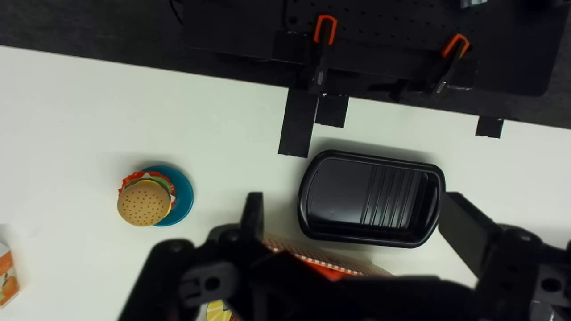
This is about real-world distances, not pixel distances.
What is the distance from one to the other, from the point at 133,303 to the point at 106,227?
1.654ft

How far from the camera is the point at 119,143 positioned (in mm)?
494

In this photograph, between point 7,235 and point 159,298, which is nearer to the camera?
point 159,298

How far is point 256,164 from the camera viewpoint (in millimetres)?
533

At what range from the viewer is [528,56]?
21.24 inches

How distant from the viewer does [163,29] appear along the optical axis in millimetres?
1073

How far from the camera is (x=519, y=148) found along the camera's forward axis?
1.960 ft

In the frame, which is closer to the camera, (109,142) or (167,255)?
(167,255)

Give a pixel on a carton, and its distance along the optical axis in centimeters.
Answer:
(7,277), 49.4 centimeters

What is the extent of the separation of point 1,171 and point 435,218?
0.69m

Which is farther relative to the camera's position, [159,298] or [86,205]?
[86,205]

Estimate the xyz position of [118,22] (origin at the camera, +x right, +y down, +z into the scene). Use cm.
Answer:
(-54.1, -44.7, 105.2)

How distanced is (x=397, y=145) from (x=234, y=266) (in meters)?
0.51

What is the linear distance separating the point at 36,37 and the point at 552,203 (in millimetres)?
1434

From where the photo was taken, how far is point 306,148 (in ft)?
1.77

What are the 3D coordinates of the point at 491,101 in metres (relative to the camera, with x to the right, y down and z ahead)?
(0.375, -0.111, 0.601)

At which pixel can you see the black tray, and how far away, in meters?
(338,191), 0.561 meters

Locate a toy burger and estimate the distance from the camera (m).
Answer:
[143,203], 0.451 m

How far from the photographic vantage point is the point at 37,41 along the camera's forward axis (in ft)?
3.37

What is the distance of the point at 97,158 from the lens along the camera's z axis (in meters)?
0.49
